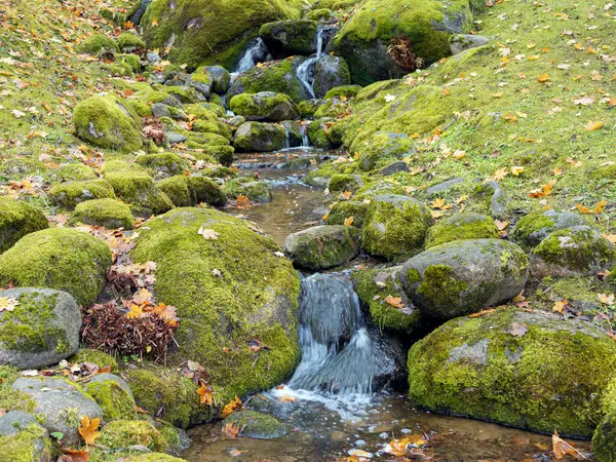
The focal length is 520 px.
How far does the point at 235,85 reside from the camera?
60.6 ft

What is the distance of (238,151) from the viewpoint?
14.8m

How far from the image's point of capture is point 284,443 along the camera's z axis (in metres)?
4.51

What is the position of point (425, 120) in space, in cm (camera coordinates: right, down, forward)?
(254, -238, 1122)

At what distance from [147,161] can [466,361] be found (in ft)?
24.3

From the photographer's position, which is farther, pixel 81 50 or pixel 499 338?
pixel 81 50

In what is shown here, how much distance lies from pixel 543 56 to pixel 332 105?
253 inches

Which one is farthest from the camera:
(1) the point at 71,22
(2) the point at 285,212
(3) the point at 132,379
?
(1) the point at 71,22

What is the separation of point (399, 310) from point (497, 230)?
5.27ft

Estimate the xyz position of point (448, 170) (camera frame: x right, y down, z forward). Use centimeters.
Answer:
(239, -102, 885)

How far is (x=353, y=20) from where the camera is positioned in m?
17.5

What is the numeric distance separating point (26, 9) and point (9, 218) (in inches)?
473

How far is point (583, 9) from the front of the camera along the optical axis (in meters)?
13.3

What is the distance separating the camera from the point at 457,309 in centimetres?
551

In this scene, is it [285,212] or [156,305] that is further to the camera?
[285,212]

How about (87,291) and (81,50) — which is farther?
(81,50)

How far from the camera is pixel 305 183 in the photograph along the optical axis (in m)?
11.7

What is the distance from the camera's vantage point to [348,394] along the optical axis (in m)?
5.55

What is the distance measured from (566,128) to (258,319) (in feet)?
20.2

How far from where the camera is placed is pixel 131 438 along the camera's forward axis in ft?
12.0

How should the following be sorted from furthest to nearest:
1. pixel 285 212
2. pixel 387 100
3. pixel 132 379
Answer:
pixel 387 100, pixel 285 212, pixel 132 379

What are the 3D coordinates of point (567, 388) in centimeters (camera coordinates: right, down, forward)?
(228, 139, 457)

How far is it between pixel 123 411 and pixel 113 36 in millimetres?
18962
